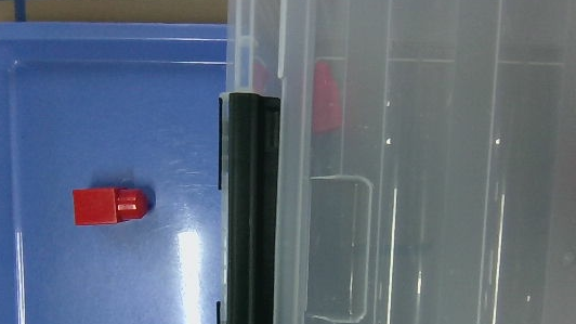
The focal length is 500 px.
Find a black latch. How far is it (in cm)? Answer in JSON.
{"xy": [253, 114], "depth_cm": 28.2}
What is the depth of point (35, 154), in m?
0.456
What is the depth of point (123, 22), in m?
0.448
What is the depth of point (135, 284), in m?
0.464
